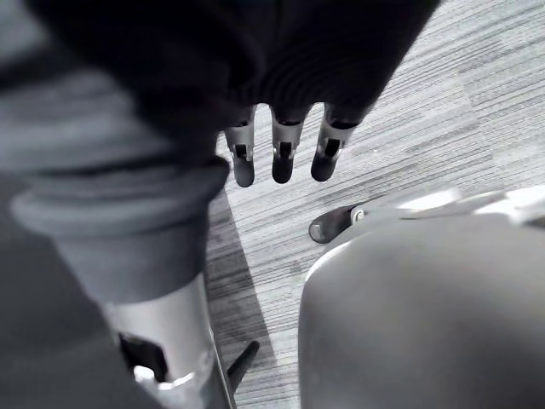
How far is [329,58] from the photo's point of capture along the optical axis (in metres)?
0.06

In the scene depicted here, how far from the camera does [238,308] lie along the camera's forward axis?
2.062 ft

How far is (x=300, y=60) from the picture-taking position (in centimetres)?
6.1

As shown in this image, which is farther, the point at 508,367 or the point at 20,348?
the point at 20,348

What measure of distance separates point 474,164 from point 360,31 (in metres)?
0.60

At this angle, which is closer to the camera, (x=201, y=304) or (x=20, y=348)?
(x=201, y=304)

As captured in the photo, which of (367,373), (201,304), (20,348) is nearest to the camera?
(201,304)

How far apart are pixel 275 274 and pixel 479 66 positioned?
60.5cm

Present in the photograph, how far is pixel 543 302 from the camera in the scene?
3.39 inches

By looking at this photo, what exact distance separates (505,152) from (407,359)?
597mm

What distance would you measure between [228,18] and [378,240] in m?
0.14

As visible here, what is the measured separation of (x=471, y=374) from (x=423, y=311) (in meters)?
0.03

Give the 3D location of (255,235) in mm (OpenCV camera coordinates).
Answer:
(-28, 53, 618)

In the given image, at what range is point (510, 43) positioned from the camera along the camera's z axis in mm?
492

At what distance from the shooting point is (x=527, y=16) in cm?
48.2

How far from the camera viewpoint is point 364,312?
116mm

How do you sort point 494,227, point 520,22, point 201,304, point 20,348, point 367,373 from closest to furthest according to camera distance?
point 201,304, point 367,373, point 494,227, point 20,348, point 520,22

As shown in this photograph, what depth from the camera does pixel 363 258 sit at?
0.14 metres

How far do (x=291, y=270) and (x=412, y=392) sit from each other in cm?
51.4

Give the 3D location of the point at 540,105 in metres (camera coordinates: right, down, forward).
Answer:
(0.521, -0.206, 0.476)

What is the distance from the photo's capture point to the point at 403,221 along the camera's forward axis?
17.0 cm

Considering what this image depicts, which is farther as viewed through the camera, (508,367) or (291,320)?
(291,320)

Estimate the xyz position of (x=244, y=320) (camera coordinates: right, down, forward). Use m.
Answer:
(-0.054, 0.261, 0.623)
